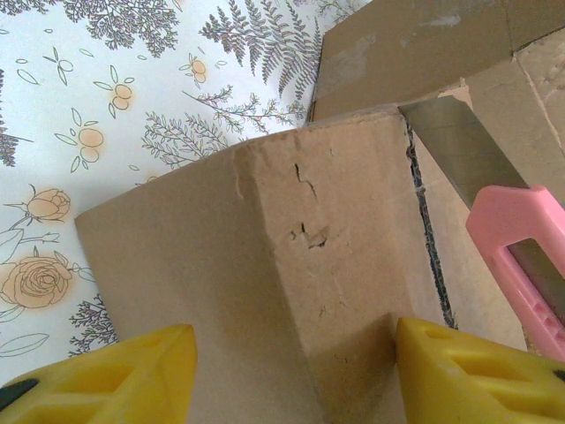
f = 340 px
(1) Let me know the depth of the spot at x=69, y=336. Use centimeters.
Solution: Roughly 18.1 cm
(2) Let me know the depth of the spot at x=249, y=142. Use centimeters.
Solution: Roughly 6.8 cm
(3) Let me know the depth of the spot at x=232, y=260. Use centimeters.
Solution: Roughly 8.2 cm
(4) Let me know the depth of the spot at x=545, y=199. Use centimeters.
Solution: Roughly 8.6 cm
(5) Let me know the depth of the spot at x=520, y=285. Use centimeters.
Solution: Roughly 9.4 cm
(6) Let me know the depth of the spot at x=214, y=382. Use centimeters.
Solution: Roughly 10.9 cm
